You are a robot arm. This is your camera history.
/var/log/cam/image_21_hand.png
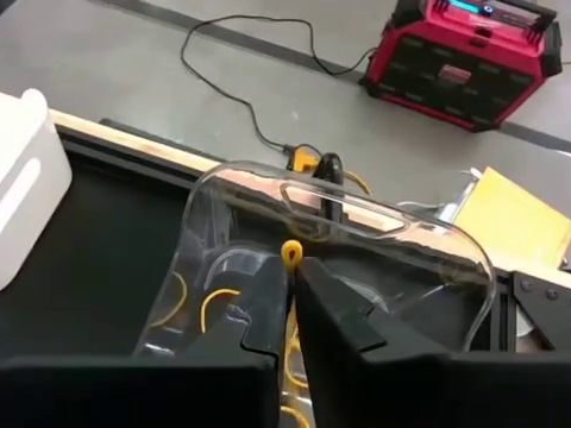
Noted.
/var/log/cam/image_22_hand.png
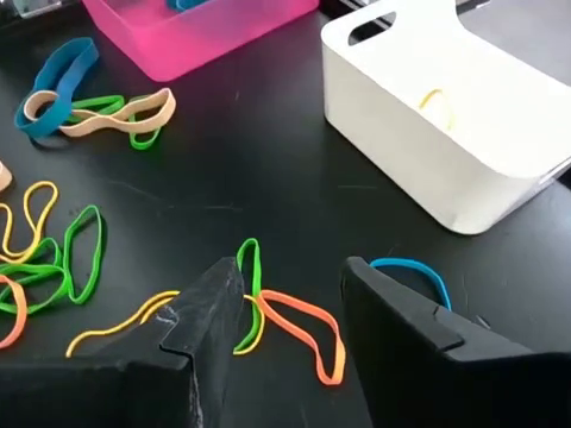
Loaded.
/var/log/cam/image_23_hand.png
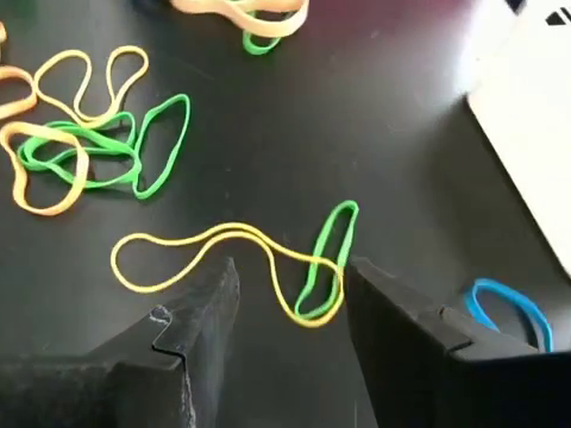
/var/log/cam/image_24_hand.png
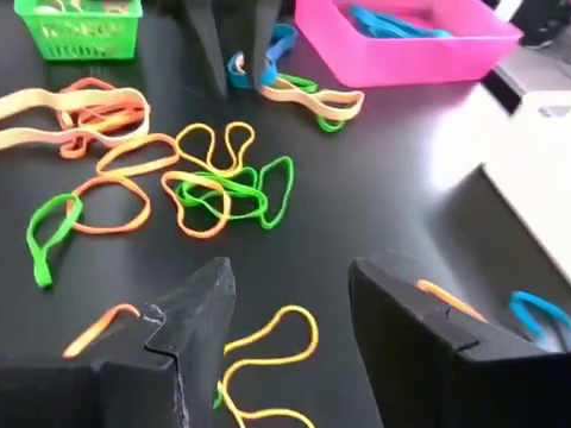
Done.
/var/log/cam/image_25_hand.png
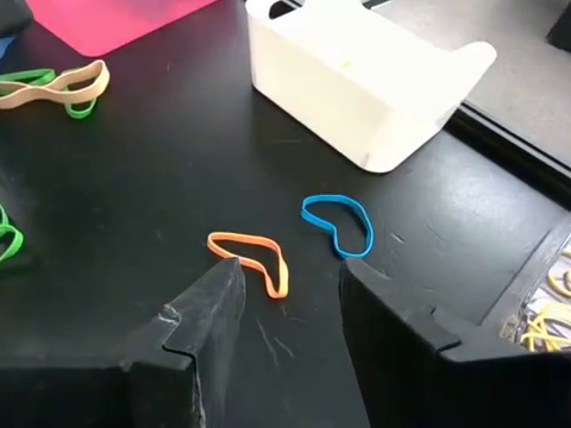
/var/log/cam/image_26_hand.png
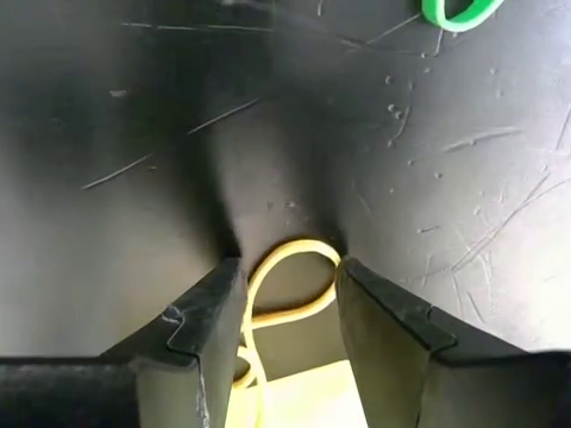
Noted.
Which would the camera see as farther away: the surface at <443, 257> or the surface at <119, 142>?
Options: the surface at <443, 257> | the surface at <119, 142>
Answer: the surface at <443, 257>
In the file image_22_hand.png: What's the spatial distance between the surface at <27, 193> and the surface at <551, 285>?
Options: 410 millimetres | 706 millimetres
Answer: 410 millimetres
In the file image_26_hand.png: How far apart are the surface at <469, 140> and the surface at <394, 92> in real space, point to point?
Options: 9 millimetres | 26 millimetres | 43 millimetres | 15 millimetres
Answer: 26 millimetres
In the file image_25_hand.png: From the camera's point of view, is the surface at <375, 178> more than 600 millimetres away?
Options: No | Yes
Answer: No
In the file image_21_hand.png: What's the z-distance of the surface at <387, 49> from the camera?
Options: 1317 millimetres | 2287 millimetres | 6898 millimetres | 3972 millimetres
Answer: 1317 millimetres
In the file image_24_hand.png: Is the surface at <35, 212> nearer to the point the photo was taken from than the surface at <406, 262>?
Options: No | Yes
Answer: Yes
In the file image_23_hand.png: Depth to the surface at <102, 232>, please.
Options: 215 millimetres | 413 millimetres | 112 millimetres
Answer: 215 millimetres
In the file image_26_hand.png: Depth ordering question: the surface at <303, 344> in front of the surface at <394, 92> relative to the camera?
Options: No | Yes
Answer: No
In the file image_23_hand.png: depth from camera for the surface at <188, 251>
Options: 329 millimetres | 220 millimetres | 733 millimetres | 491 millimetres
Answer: 220 millimetres
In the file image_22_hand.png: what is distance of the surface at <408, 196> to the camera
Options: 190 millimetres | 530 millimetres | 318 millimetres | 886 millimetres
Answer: 318 millimetres
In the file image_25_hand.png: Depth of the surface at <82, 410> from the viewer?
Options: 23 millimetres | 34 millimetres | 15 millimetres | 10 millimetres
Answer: 34 millimetres
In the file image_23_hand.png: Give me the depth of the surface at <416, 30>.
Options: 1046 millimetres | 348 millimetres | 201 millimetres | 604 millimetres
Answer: 348 millimetres
